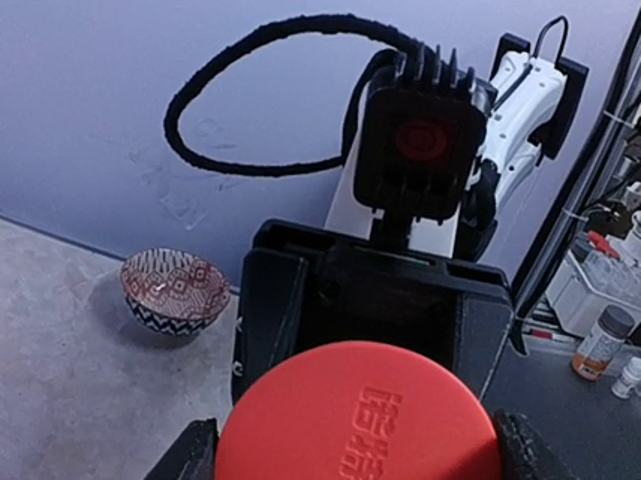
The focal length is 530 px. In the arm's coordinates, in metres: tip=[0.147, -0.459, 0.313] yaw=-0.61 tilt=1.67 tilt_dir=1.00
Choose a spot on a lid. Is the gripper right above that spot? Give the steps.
Lid: pixel (358, 440)
Where the gripper would land: (355, 444)
Error right in the picture ≈ -0.003 m
Error up in the picture ≈ -0.008 m
Picture right, in the arm's axes = (cos(yaw), sin(yaw)) = (cos(-0.61), sin(-0.61)) = (0.820, -0.573)
Picture up, in the arm's axes = (-sin(yaw), cos(yaw)) = (0.573, 0.820)
Move = error right × picture right + error up × picture up = -0.003 × (0.820, -0.573) + (-0.008) × (0.573, 0.820) = (-0.007, -0.005) m
Target = tip + move = (0.147, -0.459) + (-0.007, -0.005) = (0.140, -0.464) m
Distance to move = √((-0.007)² + (-0.005)²) = 0.009 m
Lined up (within 0.02 m)? 0.009 < 0.02, so yes
